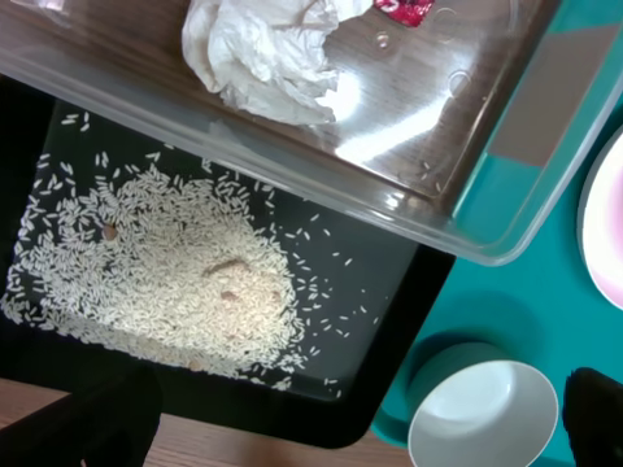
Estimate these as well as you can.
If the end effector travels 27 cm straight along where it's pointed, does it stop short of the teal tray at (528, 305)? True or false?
False
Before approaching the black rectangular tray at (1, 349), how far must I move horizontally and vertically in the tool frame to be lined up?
23.8 cm left / 11.6 cm down
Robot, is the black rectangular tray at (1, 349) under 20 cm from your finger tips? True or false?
False
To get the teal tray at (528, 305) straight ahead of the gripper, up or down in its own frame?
Down
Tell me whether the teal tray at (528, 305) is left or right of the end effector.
Right
